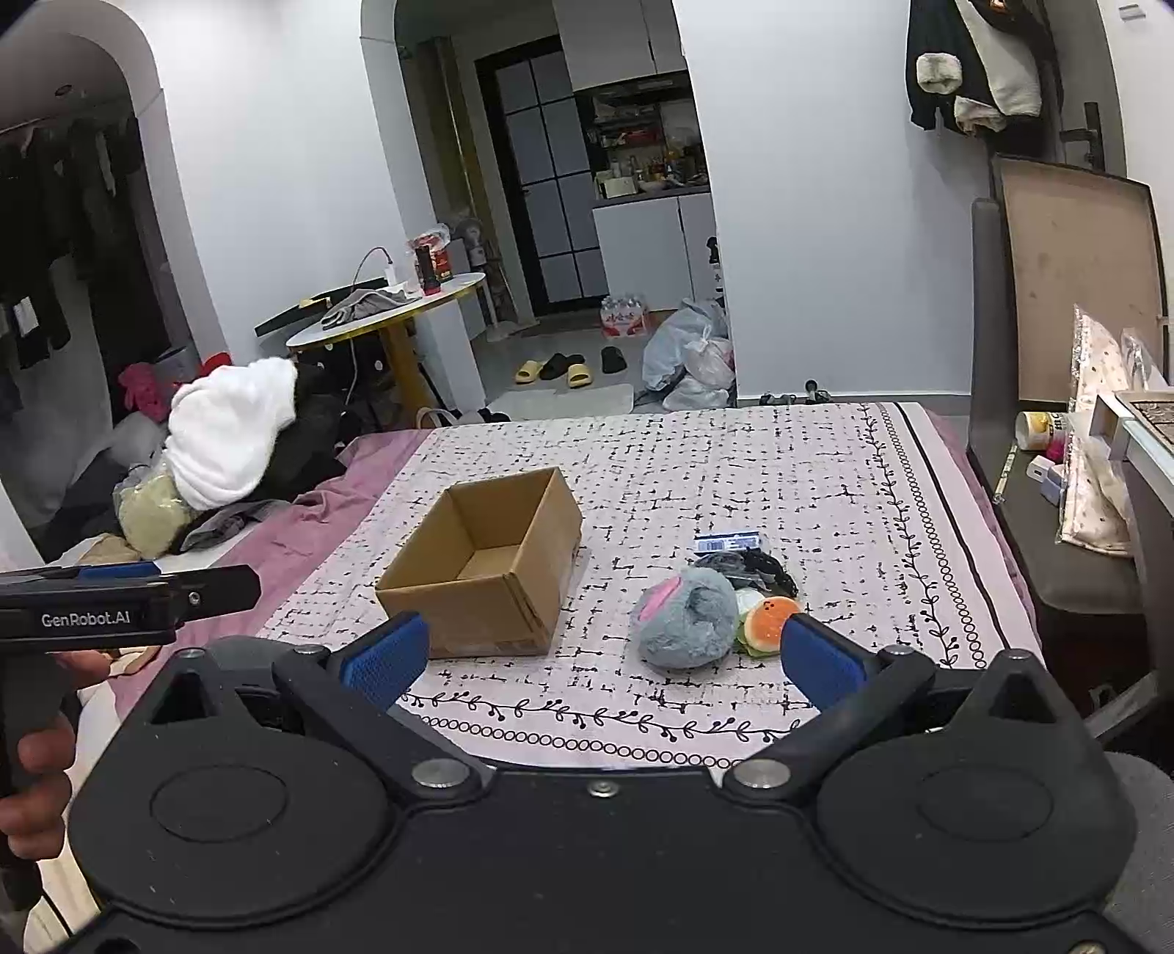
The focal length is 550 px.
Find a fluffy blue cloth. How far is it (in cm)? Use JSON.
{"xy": [690, 630], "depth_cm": 43.6}
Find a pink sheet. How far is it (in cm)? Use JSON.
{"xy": [287, 548], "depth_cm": 80.6}
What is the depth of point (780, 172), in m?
1.395
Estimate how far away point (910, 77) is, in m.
0.990
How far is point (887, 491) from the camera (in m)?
0.622
